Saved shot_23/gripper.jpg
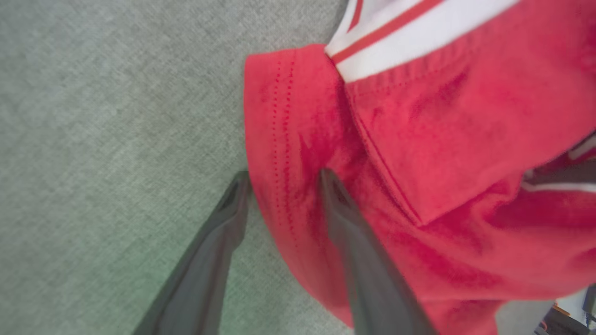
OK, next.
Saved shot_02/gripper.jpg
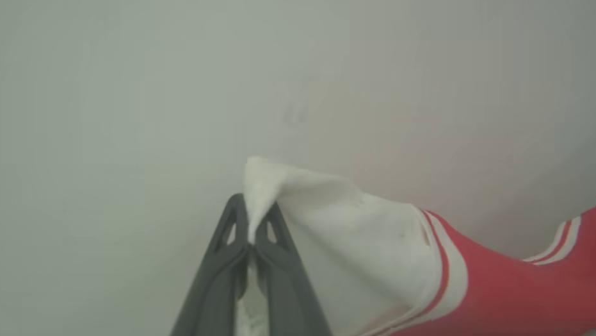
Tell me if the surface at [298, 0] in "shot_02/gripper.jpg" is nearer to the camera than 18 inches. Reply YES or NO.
YES.
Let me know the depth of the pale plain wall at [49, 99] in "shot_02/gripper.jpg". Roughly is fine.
8 inches.
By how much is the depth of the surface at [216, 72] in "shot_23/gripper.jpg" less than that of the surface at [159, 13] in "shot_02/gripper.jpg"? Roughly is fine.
4 inches.
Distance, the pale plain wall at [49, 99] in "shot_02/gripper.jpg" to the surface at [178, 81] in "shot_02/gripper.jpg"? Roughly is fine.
3 inches.
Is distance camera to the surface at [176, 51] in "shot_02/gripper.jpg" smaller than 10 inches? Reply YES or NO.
YES.
